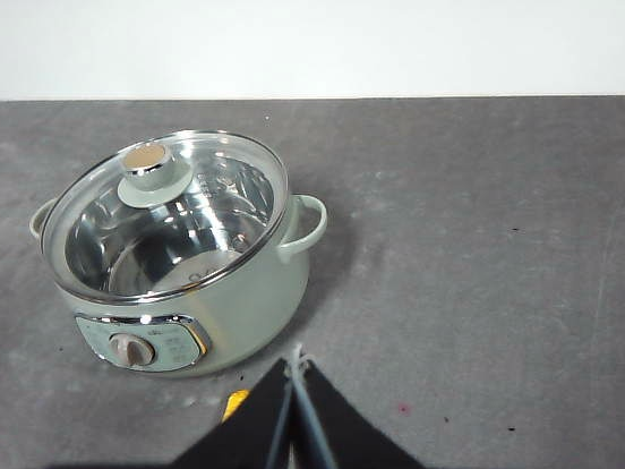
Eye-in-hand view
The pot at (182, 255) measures 231 millimetres across.
